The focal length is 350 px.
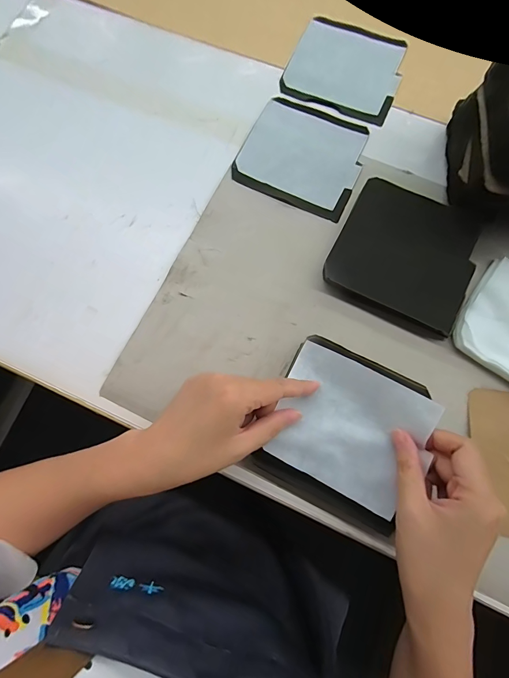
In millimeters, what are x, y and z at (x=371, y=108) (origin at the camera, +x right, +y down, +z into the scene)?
(138, -272, 412)

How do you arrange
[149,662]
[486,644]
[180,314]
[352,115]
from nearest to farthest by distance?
1. [149,662]
2. [180,314]
3. [352,115]
4. [486,644]

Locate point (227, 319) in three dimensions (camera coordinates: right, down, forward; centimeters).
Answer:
(-2.8, -2.0, 36.2)

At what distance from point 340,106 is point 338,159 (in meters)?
0.076

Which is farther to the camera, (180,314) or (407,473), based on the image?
(180,314)

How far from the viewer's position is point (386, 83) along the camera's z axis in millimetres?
418

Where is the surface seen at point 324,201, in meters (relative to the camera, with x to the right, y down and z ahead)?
(0.077, -0.153, 0.388)

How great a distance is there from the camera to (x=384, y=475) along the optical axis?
285 mm

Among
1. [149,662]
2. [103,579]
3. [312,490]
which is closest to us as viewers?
[149,662]

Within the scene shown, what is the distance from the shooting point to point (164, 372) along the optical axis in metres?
0.344

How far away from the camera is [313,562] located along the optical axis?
1.440 ft

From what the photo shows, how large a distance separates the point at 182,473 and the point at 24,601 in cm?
12.2

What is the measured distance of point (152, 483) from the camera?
0.250 meters

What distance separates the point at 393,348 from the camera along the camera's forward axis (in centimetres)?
34.7

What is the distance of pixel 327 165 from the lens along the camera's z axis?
0.396 meters

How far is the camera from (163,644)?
0.216m

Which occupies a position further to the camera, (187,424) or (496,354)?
(496,354)

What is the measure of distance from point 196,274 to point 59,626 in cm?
29.6

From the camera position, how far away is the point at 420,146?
15.63 inches

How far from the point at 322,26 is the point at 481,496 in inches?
21.32

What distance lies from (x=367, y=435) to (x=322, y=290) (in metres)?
0.152

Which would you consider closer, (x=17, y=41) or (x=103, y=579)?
(x=103, y=579)

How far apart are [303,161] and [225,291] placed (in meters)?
0.178
